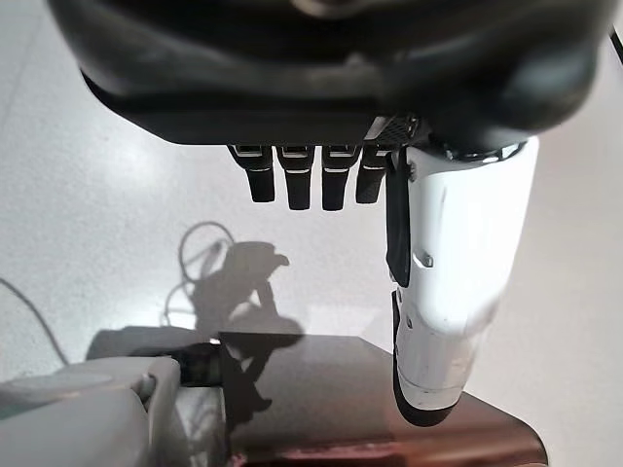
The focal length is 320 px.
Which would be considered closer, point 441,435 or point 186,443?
point 441,435

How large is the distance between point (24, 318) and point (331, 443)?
483 millimetres

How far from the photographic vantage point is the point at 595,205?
85.7cm

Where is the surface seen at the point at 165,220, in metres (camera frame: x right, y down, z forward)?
(-0.260, -0.014, 0.534)

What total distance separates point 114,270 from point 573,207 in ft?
3.467

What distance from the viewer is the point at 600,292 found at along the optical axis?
0.793m

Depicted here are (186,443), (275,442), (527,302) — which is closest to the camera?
(275,442)

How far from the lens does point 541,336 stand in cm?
71.7

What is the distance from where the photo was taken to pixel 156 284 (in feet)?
1.648

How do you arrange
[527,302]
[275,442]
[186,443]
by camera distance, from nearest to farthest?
[275,442], [186,443], [527,302]

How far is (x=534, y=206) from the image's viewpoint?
2.635 ft

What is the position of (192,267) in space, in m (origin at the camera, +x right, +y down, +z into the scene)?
(-0.213, 0.065, 0.528)

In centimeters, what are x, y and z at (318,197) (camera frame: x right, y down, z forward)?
(-0.2, -6.1, 63.4)

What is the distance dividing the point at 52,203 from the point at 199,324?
0.961 feet

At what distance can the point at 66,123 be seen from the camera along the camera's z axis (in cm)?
52.5

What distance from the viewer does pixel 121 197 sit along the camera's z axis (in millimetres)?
521

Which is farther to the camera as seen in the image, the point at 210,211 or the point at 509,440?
the point at 210,211

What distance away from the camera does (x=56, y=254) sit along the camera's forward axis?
472mm

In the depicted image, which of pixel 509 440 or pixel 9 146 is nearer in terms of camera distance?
pixel 509 440

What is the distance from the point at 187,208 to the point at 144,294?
0.508 ft

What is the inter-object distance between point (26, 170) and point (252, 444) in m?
0.556

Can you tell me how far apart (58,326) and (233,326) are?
24.1 cm

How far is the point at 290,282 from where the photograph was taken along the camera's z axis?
1.883 feet
